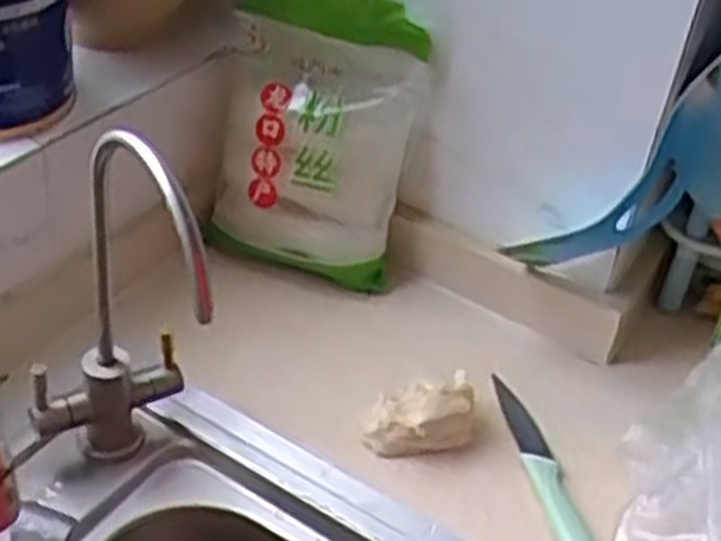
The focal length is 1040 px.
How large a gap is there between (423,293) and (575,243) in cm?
13.0

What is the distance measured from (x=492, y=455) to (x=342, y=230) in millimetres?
202

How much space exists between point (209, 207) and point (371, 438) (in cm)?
23.4

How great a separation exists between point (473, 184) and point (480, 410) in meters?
0.170

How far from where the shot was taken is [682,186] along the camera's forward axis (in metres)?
0.731

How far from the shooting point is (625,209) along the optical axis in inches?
27.46

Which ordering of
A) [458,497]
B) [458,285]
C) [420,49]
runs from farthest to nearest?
1. [458,285]
2. [420,49]
3. [458,497]

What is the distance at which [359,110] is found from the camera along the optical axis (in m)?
0.750

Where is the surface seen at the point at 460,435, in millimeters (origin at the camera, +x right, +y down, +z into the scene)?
(65, 107, 672)

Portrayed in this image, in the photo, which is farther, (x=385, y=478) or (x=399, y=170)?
(x=399, y=170)

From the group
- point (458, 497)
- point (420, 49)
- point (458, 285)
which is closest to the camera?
point (458, 497)

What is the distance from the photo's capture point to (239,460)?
65.4cm

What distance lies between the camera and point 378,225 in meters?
0.788

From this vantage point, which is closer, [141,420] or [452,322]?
[141,420]

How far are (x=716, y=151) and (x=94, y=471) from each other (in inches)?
18.01

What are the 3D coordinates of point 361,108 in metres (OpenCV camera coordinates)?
(0.001, -0.117, 0.750)

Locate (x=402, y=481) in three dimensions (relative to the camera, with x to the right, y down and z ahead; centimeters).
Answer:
(2.6, 13.4, 65.9)

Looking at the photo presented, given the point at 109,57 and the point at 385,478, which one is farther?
the point at 109,57

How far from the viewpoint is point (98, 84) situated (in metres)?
0.738

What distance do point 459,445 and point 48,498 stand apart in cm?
25.9

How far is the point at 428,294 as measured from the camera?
80.2 centimetres

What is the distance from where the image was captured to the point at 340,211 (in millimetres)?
758

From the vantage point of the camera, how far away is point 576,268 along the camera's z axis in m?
0.743
